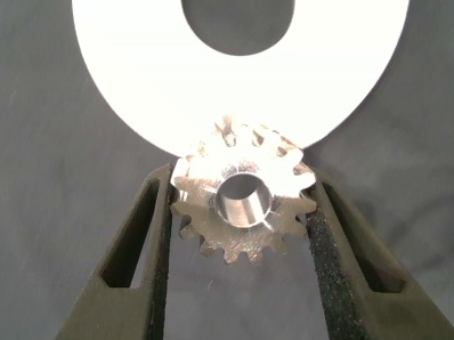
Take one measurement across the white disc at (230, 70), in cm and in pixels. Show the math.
Real size ~ 13.1 cm
Edge pixels: (89, 70), (382, 70)
Size in pixels = 382 - 89 = 293 px
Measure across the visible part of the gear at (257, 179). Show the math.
Real size ~ 3.7 cm
Edge pixels: (201, 236), (293, 144)
Size in pixels = sqrt((293 - 201)**2 + (236 - 144)**2) = 130 px
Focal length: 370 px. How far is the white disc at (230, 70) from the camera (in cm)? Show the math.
Depth = focal length * real size / size in pixels = 370 * 13.1 / 293 = 16.5 cm
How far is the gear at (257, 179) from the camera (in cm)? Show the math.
Depth = focal length * real size / size in pixels = 370 * 3.7 / 130 = 10.5 cm
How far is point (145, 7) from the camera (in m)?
0.16
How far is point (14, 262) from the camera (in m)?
0.19
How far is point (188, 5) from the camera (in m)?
0.16
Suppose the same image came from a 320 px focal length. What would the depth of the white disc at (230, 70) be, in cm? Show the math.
Depth = focal length * real size / size in pixels = 320 * 13.1 / 293 = 14.3 cm
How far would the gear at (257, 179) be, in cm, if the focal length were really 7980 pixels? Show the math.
Depth = focal length * real size / size in pixels = 7980 * 3.7 / 130 = 227.1 cm
